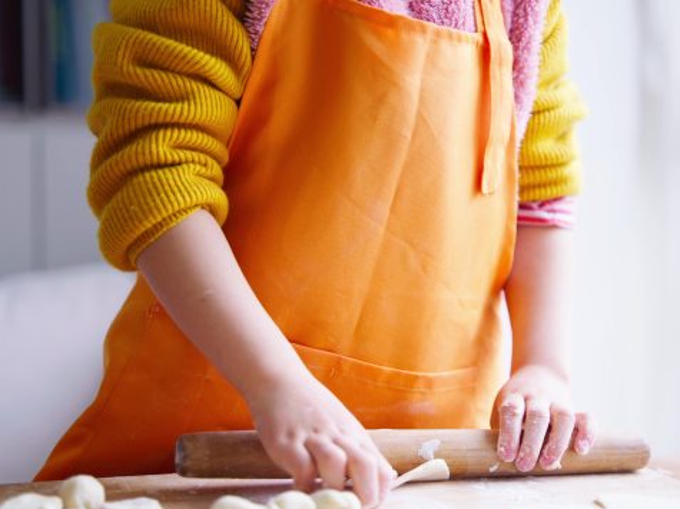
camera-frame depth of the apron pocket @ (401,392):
1.3 m
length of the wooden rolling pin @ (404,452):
0.4 m
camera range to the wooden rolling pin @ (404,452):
1.2 m
